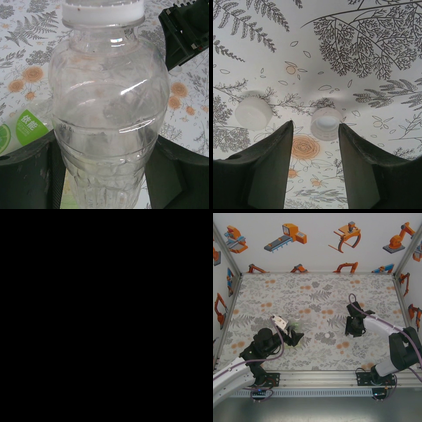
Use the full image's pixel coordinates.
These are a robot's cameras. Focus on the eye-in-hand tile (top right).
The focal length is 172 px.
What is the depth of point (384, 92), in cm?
14.3
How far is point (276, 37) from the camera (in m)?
0.13
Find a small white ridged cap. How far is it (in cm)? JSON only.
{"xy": [326, 123], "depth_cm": 16.1}
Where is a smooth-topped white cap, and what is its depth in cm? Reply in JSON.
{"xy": [253, 113], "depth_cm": 15.5}
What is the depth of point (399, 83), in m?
0.14
